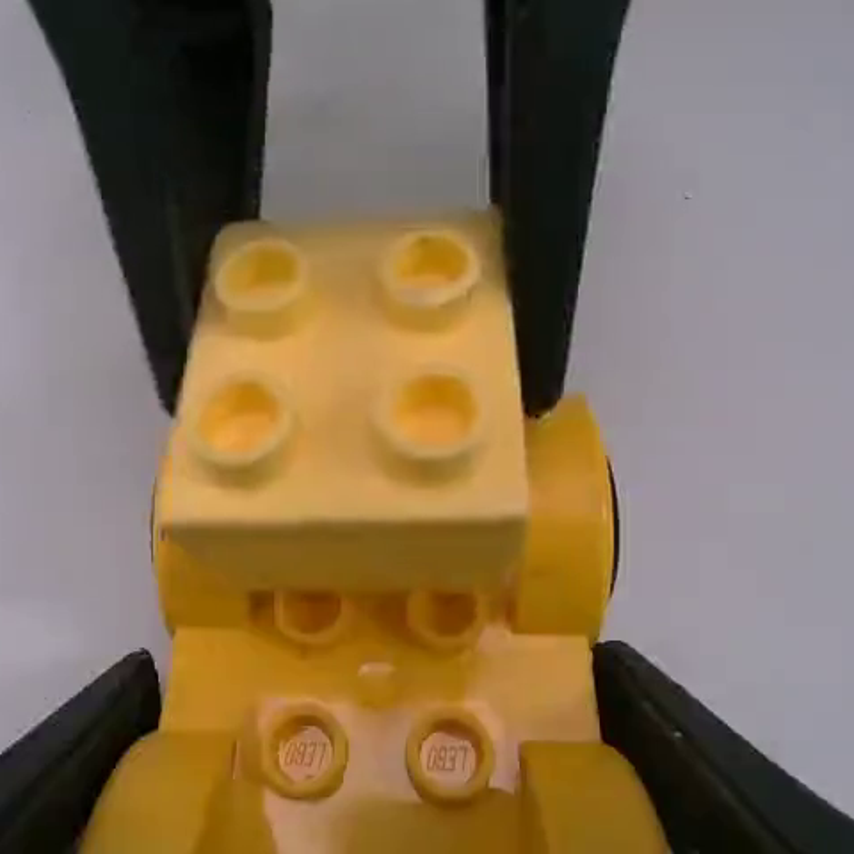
- To line the hand up with the pale yellow block at (349, 401), how far left or right, and how far up or down?
- 3 mm left / 47 mm up
